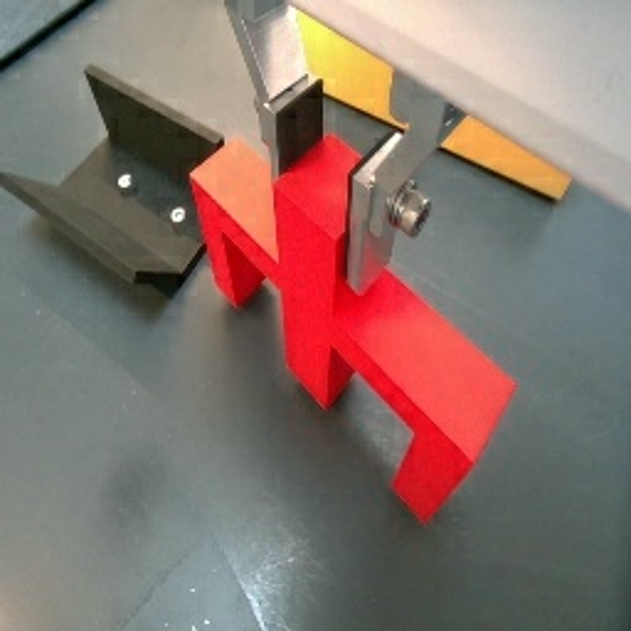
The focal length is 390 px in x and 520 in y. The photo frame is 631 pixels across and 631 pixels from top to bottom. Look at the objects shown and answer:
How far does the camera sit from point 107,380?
0.737ft

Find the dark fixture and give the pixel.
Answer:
(109, 188)

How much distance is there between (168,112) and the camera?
24.9cm

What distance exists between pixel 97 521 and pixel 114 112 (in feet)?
0.690

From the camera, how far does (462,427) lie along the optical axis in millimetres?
135

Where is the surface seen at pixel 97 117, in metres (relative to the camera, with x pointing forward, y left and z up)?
(0.324, 0.179, 0.126)

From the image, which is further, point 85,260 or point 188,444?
point 85,260

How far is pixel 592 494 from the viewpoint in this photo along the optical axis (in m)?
0.197

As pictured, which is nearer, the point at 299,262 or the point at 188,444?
the point at 299,262

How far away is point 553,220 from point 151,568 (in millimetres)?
302

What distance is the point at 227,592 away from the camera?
0.180m

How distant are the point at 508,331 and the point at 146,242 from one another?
23.9 cm

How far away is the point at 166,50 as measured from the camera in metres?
0.364

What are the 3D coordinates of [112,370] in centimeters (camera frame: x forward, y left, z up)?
(22.7, 11.7, -2.5)

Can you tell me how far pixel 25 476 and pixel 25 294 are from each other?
95mm

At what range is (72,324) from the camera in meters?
0.240

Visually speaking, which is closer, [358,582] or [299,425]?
[358,582]

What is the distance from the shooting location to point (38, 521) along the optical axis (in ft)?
0.633
